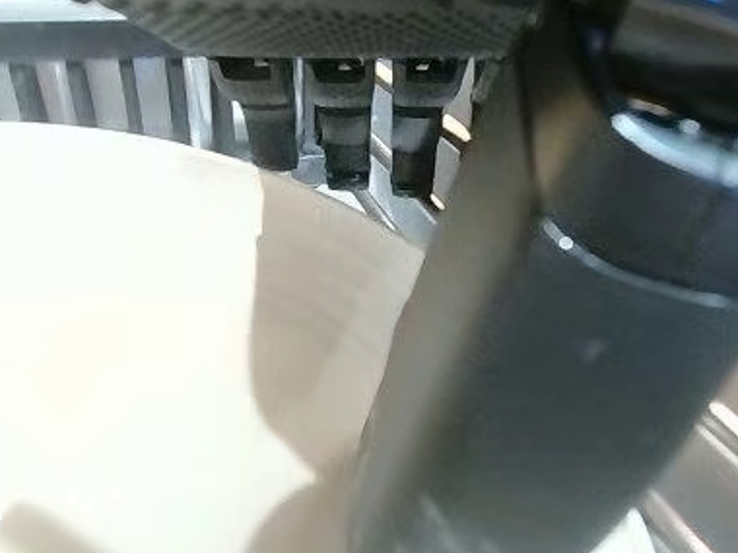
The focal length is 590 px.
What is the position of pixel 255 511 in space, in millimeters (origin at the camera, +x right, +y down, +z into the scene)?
(-24, 49, 130)

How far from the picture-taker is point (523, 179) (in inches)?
2.09

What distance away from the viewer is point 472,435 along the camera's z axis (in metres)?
0.067

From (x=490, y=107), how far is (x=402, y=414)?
0.040 metres

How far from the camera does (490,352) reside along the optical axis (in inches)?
2.35

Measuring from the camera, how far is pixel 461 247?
6.2cm

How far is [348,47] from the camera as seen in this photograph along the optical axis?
0.241 ft

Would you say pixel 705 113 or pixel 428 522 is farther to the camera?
pixel 428 522

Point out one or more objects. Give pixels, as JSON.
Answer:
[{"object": "round white plate", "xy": [45, 383]}]

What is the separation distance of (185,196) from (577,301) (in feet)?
0.367

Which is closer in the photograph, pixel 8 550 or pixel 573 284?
pixel 573 284

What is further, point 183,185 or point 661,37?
point 183,185

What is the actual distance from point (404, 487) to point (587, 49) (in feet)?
0.189

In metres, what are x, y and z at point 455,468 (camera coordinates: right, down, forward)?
(0.010, 0.022, 0.071)

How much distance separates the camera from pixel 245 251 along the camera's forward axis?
0.467ft

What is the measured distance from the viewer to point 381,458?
0.084 metres

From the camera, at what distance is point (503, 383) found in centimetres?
6.1

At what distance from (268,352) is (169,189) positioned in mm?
46
